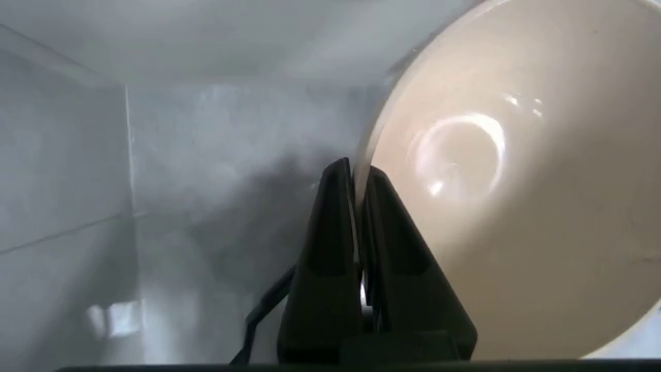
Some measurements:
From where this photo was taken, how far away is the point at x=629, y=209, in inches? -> Maybe 5 inches.
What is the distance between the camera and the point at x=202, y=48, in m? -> It's 0.37 meters away.
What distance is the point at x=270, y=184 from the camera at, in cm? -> I'd say 64 centimeters.
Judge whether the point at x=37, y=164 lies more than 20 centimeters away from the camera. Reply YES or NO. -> YES.
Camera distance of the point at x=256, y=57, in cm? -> 41 centimeters from the camera.
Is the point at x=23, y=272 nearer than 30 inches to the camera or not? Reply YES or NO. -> YES.
